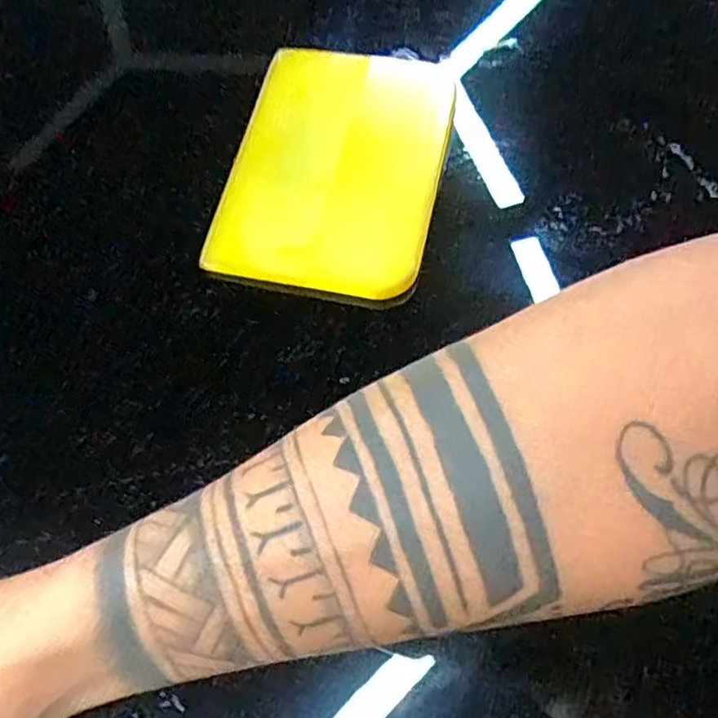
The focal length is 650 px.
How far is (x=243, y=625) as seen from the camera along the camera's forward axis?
5.67 inches

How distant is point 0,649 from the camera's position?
139 mm

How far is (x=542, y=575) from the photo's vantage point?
0.140 m

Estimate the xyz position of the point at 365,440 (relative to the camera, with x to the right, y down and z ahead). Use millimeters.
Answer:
(1, 19, 151)

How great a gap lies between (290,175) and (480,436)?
0.133 m

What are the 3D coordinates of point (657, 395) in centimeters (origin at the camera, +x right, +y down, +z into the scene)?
(6.2, 0.8, 13.6)

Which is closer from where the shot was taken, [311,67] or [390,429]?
[390,429]

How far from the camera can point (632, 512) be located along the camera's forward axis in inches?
5.34

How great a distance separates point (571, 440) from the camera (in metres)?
0.136

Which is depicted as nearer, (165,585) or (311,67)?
(165,585)

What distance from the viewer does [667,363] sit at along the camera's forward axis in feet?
0.450

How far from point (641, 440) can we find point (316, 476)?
7.1cm

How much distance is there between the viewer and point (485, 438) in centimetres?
14.1

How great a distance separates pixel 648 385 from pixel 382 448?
59 mm

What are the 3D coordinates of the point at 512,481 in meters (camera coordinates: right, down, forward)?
(0.032, 0.026, 0.137)

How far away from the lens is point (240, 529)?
0.147 m

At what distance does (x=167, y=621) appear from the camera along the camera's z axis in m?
0.143

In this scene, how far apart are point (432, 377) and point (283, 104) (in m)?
0.144

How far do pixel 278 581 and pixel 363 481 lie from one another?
0.028m

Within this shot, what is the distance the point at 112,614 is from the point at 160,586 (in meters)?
0.012

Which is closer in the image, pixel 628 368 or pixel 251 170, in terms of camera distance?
pixel 628 368
